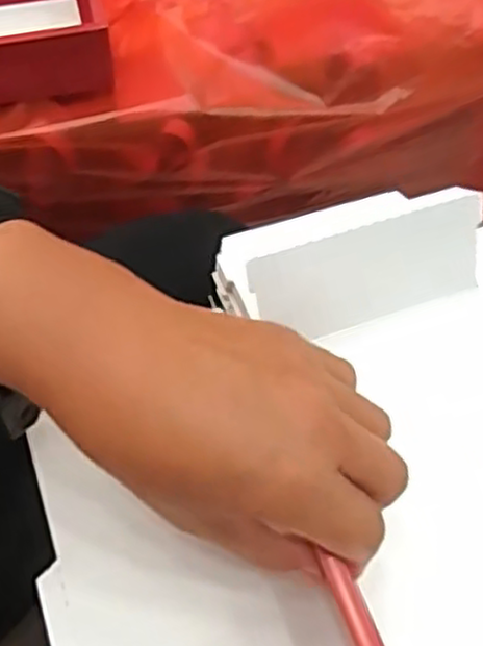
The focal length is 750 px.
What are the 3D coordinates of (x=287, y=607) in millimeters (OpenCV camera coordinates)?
(19, 116, 317)

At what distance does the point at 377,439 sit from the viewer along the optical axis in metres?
0.283

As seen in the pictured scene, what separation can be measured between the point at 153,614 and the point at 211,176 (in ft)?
1.103

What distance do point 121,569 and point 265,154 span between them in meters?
0.333

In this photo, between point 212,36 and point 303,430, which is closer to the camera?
point 303,430

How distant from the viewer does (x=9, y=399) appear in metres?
0.297

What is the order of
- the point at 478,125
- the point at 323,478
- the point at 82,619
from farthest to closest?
the point at 478,125 → the point at 82,619 → the point at 323,478

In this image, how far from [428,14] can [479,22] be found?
45mm

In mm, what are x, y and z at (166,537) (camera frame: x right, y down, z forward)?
(-33, 91, 325)

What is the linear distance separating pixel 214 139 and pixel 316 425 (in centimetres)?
30.3

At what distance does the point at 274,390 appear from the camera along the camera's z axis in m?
0.257

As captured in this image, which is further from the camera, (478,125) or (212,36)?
(478,125)

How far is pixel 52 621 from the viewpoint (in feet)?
1.011

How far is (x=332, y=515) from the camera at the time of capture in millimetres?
257

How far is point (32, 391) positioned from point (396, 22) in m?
0.382

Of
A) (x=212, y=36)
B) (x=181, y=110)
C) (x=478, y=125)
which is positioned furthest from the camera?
(x=478, y=125)

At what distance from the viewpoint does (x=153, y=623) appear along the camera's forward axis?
0.310 m

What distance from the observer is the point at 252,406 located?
0.815 ft

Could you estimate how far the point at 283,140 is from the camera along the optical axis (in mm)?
547

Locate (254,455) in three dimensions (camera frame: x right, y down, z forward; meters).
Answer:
(0.004, 0.042, 0.243)

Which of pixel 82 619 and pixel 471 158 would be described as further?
pixel 471 158

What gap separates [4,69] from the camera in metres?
0.495

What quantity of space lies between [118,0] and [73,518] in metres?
0.435
